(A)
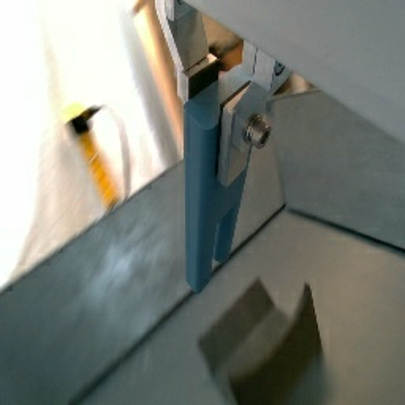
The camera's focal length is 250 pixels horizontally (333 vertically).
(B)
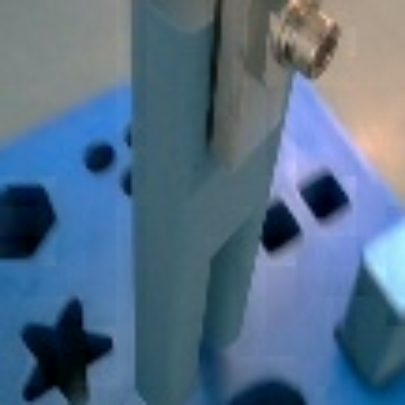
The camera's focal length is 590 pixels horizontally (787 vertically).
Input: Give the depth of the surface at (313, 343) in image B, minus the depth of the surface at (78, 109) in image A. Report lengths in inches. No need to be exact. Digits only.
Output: -8
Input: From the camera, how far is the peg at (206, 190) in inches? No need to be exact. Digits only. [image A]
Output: 6
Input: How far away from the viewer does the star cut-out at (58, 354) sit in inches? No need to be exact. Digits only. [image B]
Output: 12
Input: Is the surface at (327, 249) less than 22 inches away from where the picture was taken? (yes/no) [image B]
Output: Yes.
